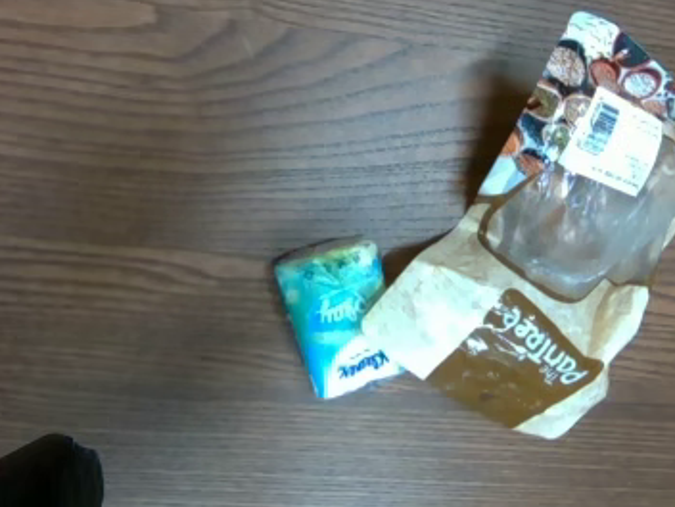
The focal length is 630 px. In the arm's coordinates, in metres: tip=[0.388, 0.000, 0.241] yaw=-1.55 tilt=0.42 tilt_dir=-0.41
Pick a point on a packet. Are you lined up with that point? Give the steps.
Packet: pixel (507, 315)
Going straight down, the gripper lands at: (304, 289)
Offset right in the picture ≈ 0.097 m
Offset up in the picture ≈ -0.011 m
Picture right, in the arm's axes = (cos(yaw), sin(yaw)) = (cos(-1.55), sin(-1.55)) = (0.021, -1.000)
Picture up, in the arm's axes = (-sin(yaw), cos(yaw)) = (1.000, 0.021)
Move = offset right · picture right + offset up · picture up = 0.097 · (0.021, -1.000) + (-0.011) · (1.000, 0.021) = (-0.009, -0.097) m
New position = tip + move = (0.388, 0.000) + (-0.009, -0.097) = (0.379, -0.097) m
Length of the move = √((-0.009)² + (-0.097)²) = 0.097 m
Lined up (within 0.02 m)? 0.097 ≥ 0.02, so no
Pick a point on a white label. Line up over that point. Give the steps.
White label: pixel (608, 154)
Going straight down, the gripper lands at: (304, 289)
Offset right in the picture ≈ 0.140 m
Offset up in the picture ≈ 0.068 m
Picture right, in the arm's axes = (cos(yaw), sin(yaw)) = (cos(-1.55), sin(-1.55)) = (0.021, -1.000)
Picture up, in the arm's axes = (-sin(yaw), cos(yaw)) = (1.000, 0.021)
Move = offset right · picture right + offset up · picture up = 0.140 · (0.021, -1.000) + 0.068 · (1.000, 0.021) = (0.071, -0.139) m
New position = tip + move = (0.388, 0.000) + (0.071, -0.139) = (0.459, -0.139) m
Length of the move = √(0.071² + (-0.139)²) = 0.156 m
Lined up already (within 0.02 m)? 0.156 ≥ 0.02, so no
